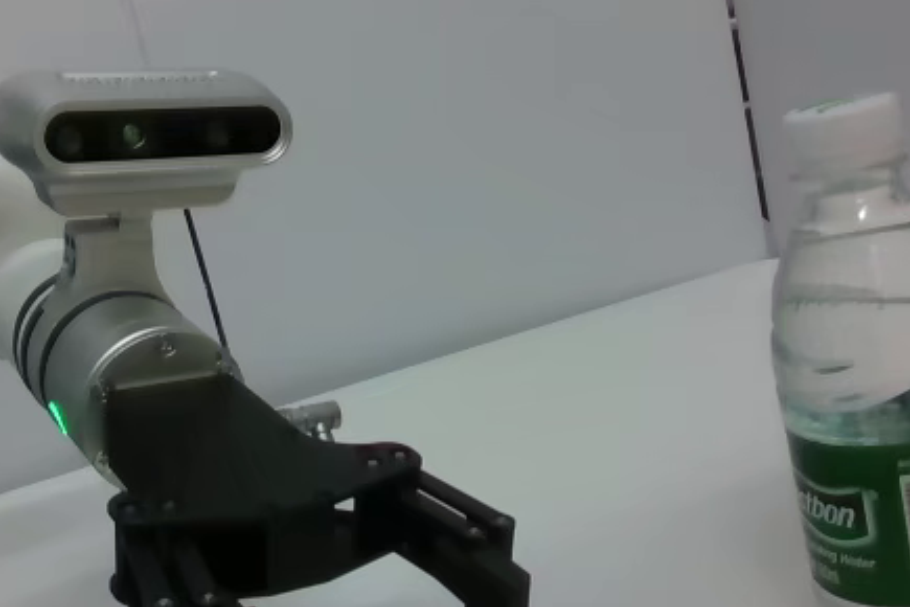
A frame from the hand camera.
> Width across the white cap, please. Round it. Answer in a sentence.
From the image, the width of the white cap is estimated at 2 cm.
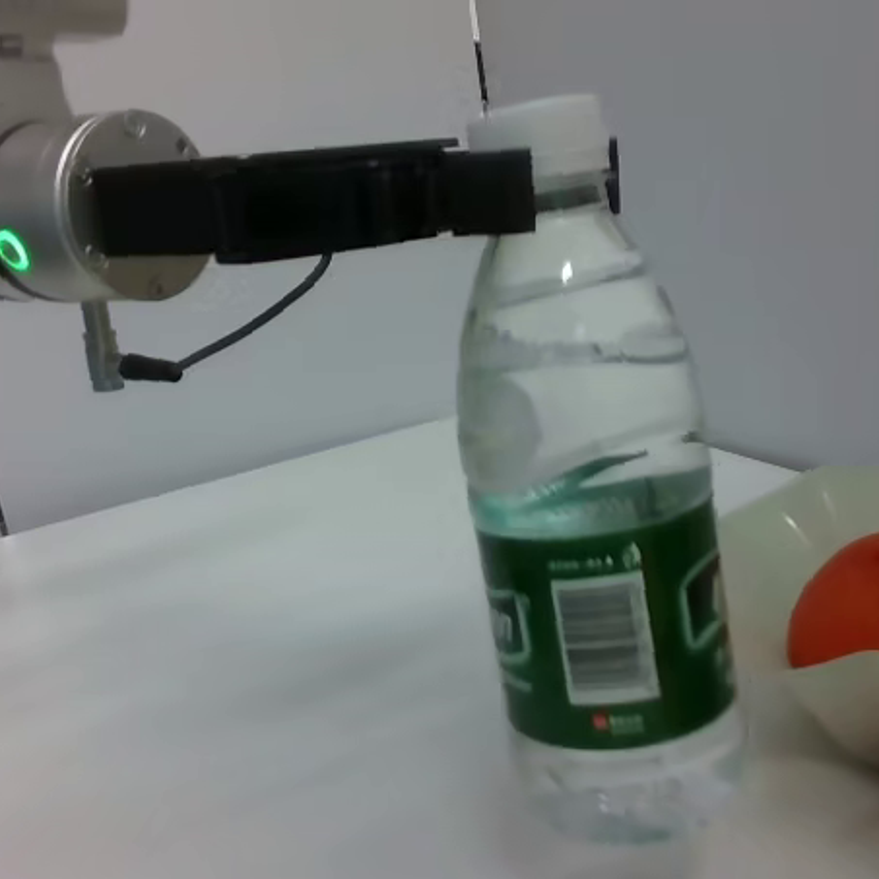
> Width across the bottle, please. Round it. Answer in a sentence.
From the image, the width of the bottle is estimated at 6 cm.
